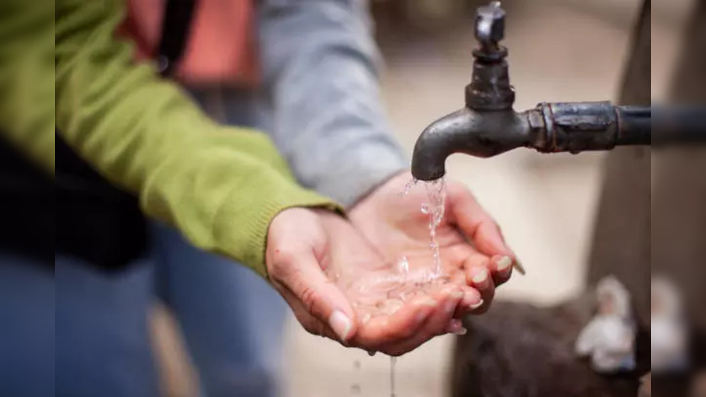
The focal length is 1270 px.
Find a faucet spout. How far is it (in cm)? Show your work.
Pixel: (466, 139)
Edge pixels: (411, 157), (527, 119)
Apparent size = √((527 − 411)² + (157 − 119)²) = 122 px
Real size ≈ 8.5 cm
Distance from the camera = focal length × real size / apparent size = 1270 × 8.5 / 122 = 88.5 cm
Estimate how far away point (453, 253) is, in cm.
101.3
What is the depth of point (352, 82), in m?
1.188
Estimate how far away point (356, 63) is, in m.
1.221
